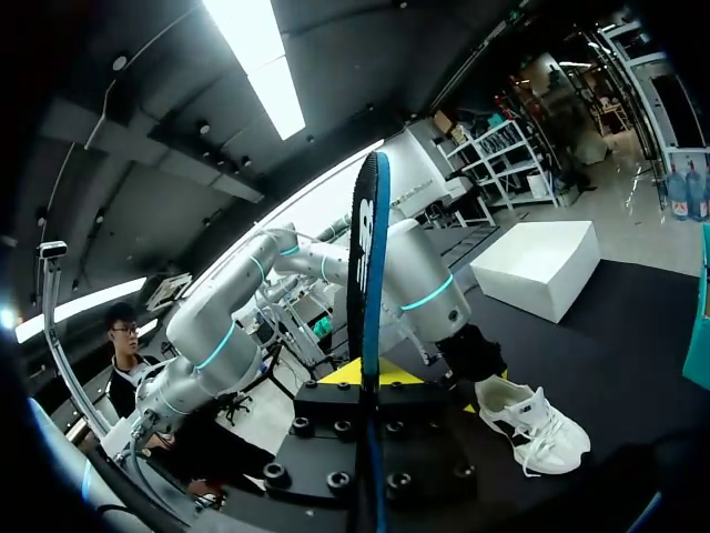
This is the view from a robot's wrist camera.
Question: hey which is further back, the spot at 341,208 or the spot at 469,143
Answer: The spot at 341,208.

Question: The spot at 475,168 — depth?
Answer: Approximately 4.26 m.

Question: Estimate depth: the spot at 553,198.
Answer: Approximately 2.46 m.

